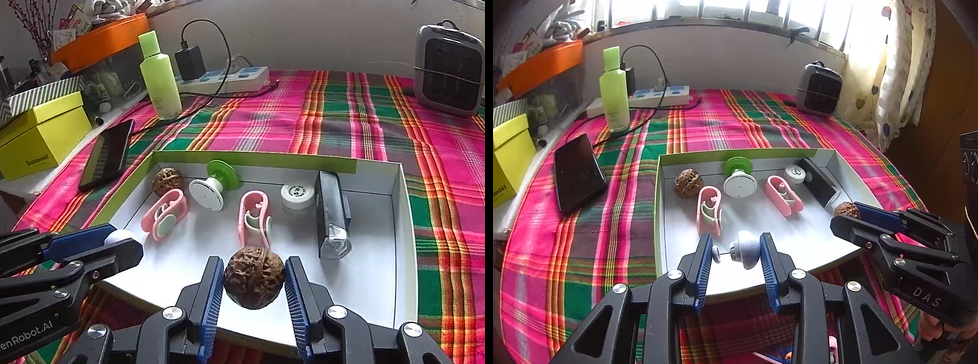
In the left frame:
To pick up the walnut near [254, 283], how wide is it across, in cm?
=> Somewhere near 2.7 cm.
